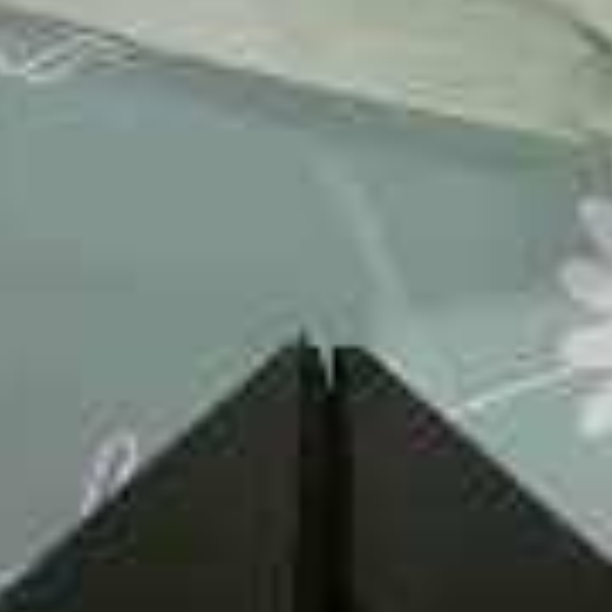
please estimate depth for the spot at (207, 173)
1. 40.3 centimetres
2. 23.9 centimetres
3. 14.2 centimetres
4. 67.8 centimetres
1
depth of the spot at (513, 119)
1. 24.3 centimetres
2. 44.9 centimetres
2
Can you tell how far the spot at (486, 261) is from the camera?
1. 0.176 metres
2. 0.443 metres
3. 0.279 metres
2
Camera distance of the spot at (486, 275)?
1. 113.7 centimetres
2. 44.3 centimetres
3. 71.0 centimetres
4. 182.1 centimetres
2
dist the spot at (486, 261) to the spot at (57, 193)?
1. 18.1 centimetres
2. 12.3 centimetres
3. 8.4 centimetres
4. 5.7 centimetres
2
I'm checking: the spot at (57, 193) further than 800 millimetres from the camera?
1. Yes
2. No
2
